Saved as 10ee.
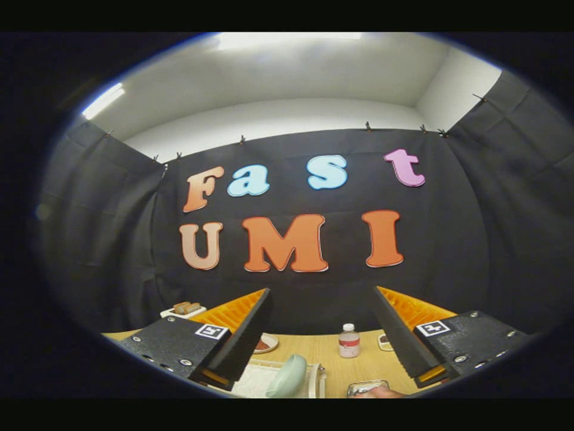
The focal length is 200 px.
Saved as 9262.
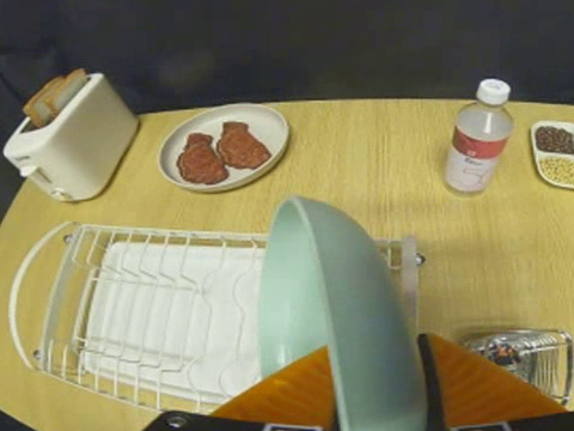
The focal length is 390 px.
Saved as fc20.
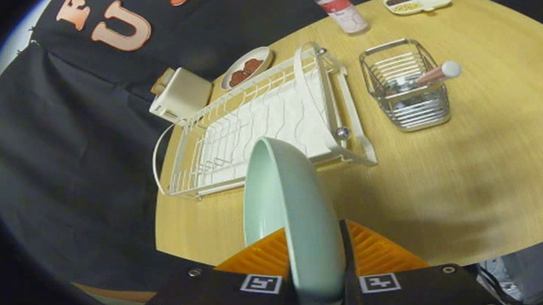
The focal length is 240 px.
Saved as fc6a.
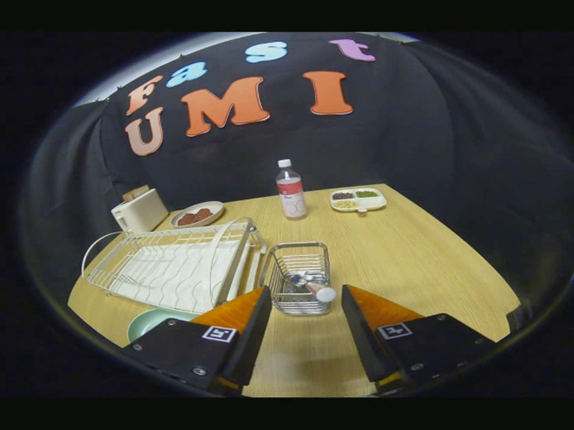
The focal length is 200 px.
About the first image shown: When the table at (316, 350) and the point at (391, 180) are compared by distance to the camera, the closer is the table at (316, 350).
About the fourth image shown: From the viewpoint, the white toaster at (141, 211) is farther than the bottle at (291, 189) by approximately 9.2cm.
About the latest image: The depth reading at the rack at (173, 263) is 40.2cm.
